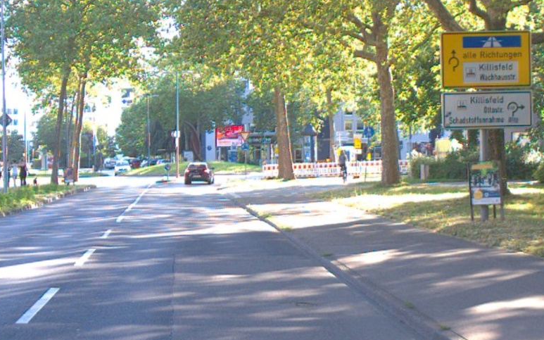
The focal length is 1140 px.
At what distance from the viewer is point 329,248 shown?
1953 centimetres

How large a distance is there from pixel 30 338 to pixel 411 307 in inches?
163

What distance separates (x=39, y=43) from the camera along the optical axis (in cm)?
6007

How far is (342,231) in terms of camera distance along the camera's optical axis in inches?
942

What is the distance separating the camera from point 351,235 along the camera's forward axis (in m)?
23.0

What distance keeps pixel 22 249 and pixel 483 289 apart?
9698 millimetres

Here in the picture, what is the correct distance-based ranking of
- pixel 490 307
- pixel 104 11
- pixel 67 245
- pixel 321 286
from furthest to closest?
pixel 104 11, pixel 67 245, pixel 321 286, pixel 490 307

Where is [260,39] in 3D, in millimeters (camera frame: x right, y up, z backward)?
(-427, 4696, -42695)

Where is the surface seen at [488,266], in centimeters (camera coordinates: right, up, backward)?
(290, -124, -1546)

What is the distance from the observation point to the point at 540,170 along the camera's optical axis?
48.9 metres

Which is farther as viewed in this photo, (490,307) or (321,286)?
(321,286)

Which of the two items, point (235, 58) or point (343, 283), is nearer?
point (343, 283)

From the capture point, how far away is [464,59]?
79.5 feet

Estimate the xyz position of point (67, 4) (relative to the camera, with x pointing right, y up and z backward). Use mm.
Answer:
(-12583, 9717, -69298)

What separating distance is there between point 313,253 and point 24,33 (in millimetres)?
48622

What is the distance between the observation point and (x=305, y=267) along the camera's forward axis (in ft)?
54.9

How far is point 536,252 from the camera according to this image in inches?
678

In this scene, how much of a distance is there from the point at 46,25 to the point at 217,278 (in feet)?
160

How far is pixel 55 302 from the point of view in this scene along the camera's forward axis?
1191 centimetres

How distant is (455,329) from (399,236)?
479 inches

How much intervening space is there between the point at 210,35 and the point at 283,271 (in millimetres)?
29299

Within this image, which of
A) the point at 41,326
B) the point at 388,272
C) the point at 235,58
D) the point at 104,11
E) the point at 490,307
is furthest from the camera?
the point at 104,11

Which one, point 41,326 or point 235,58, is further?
point 235,58
